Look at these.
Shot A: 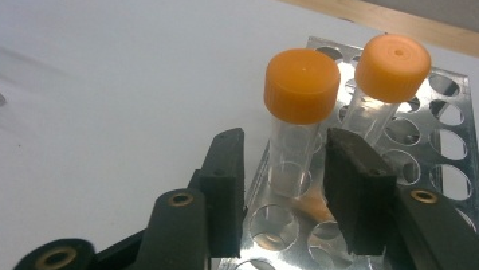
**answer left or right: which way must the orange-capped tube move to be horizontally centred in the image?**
Left

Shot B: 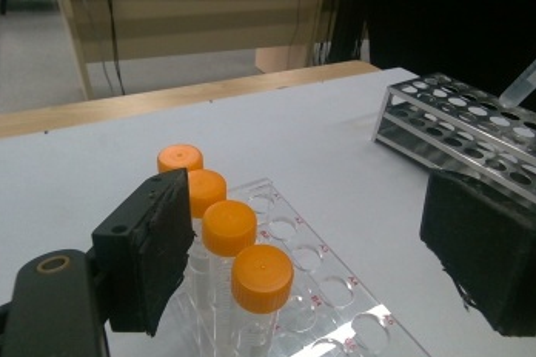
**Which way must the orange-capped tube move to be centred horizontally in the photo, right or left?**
Right

